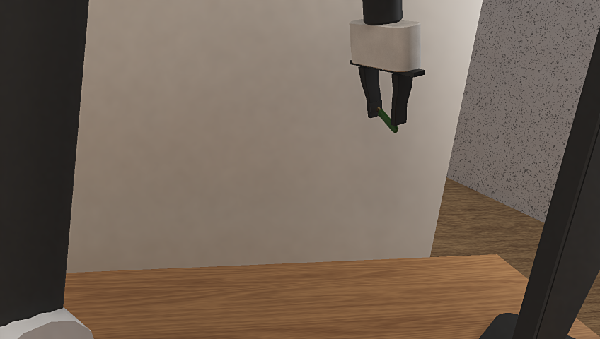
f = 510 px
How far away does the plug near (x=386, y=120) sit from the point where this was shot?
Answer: 27.3 inches
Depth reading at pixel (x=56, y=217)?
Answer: 12.9 inches
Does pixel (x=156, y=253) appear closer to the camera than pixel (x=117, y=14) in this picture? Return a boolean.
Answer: false
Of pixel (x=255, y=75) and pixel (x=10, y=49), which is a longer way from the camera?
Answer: pixel (x=255, y=75)
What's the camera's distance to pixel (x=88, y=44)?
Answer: 28.8 inches
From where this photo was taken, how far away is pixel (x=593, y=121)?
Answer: 7.6 inches
